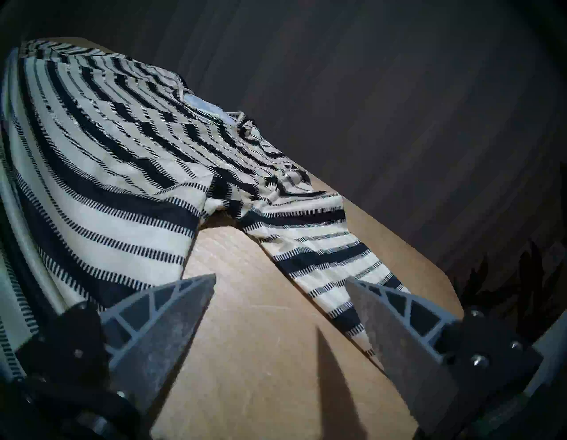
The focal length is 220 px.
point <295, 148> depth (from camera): 99.5 centimetres
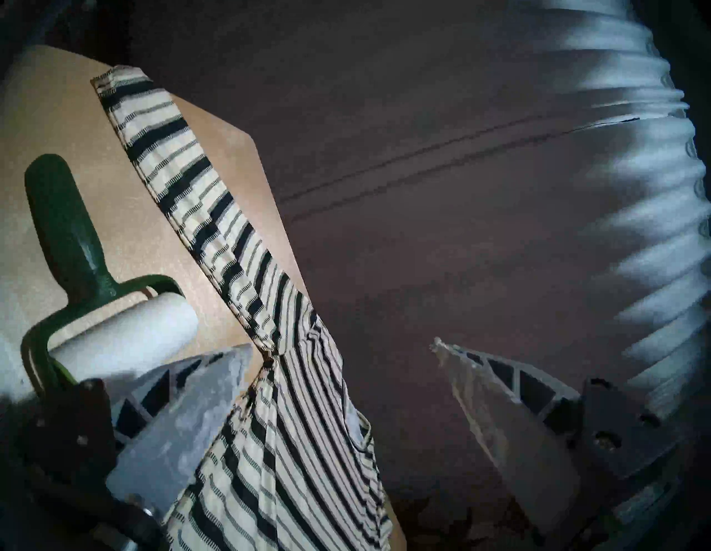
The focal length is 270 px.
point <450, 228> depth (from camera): 106.4 centimetres
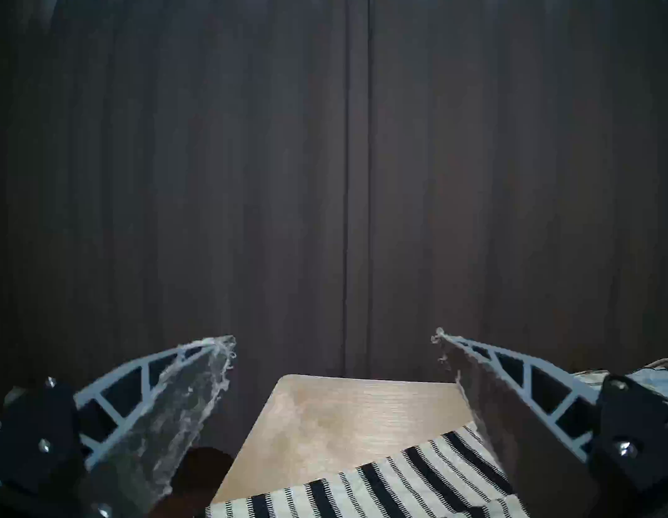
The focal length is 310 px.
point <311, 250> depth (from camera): 102.1 centimetres
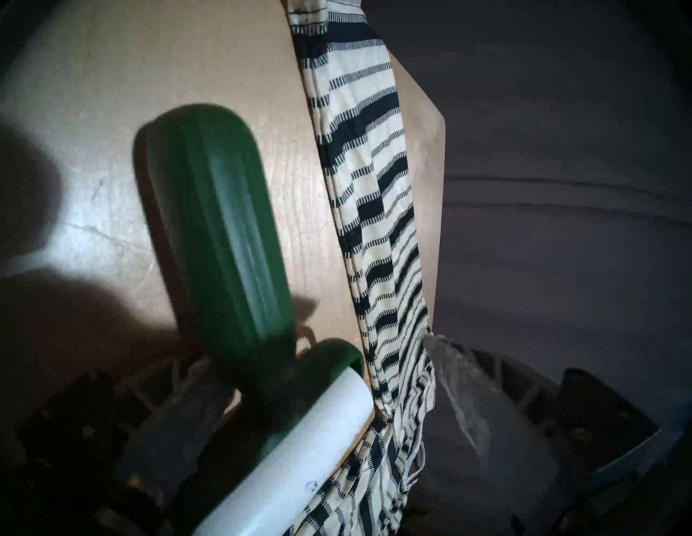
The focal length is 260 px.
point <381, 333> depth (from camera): 25.2 centimetres
